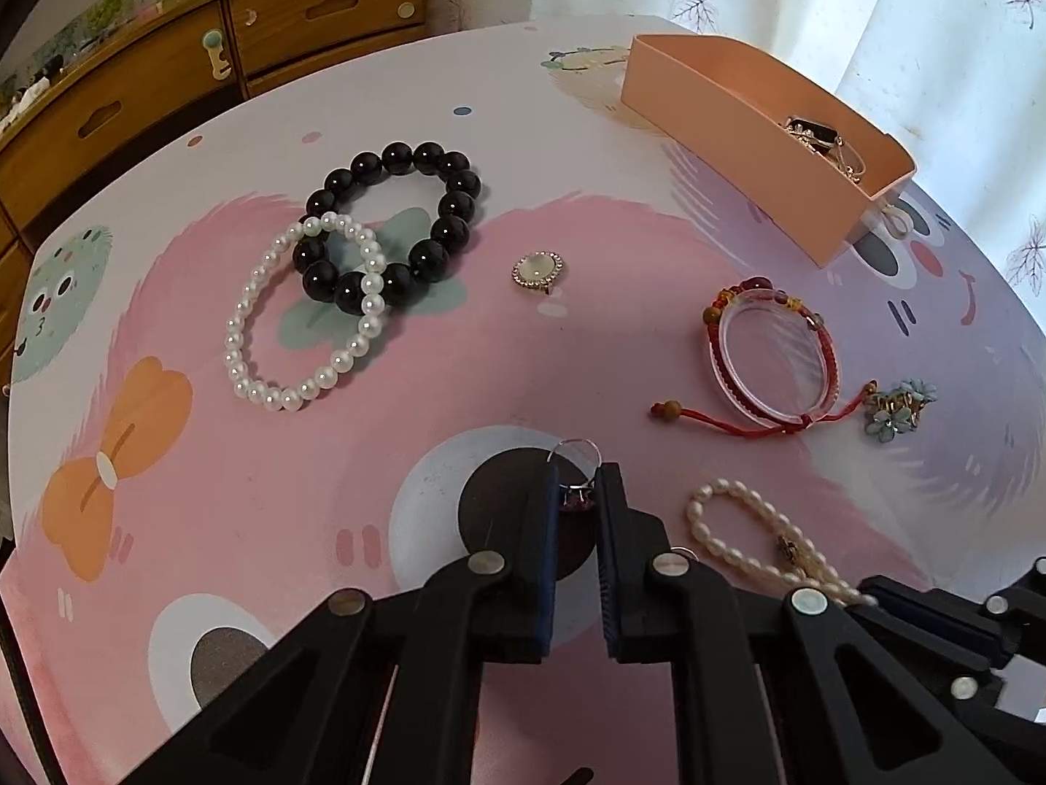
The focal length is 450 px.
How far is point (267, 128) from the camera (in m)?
0.207
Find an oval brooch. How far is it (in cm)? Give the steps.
Position in the image: (538, 270)
Endpoints: (514, 264), (560, 275)
Apparent size = sqrt((560 - 514)^2 + (275 - 264)^2) = 47 px
Actual size: about 1.8 cm
Depth = focal length * actual size / apparent size = 450 * 1.8 / 47 = 17.2 cm
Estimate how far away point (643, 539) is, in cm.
8.8
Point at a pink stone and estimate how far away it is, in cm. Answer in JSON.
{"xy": [576, 491], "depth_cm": 12.6}
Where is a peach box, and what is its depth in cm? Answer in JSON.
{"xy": [745, 139], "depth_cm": 19.9}
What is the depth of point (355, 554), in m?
0.110
